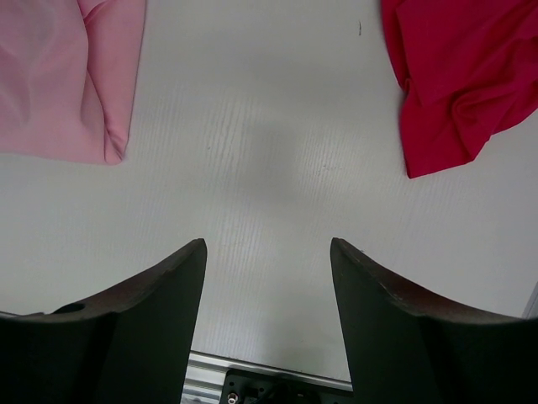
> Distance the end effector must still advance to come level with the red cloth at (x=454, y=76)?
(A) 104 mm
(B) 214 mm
B
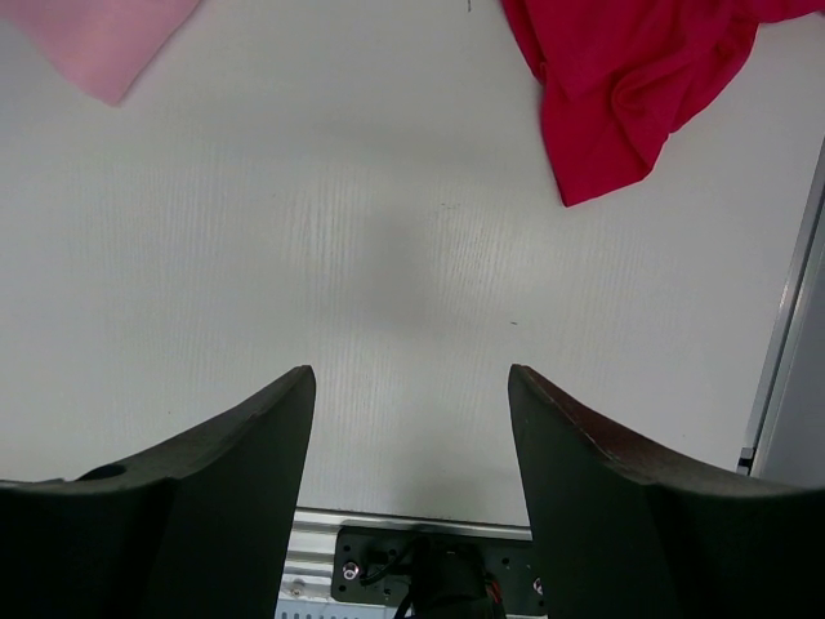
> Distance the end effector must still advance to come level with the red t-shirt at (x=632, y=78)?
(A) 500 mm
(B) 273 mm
B
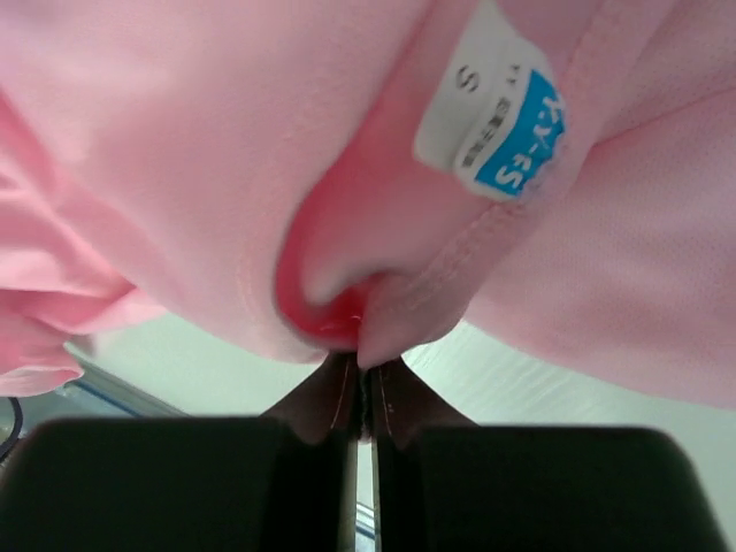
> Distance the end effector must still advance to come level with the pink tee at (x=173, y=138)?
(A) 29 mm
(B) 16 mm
A
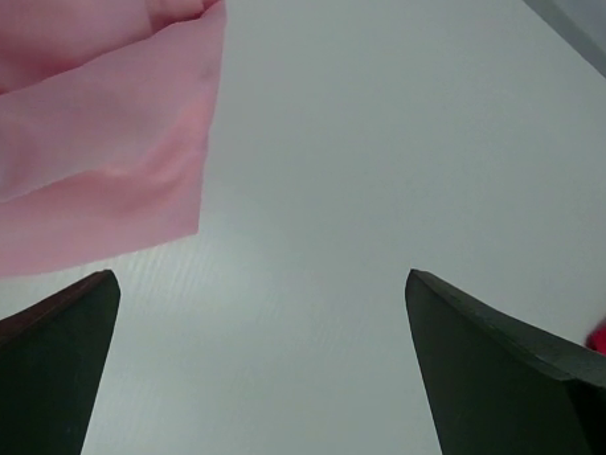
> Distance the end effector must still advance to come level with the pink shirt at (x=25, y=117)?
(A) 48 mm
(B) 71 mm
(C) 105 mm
B
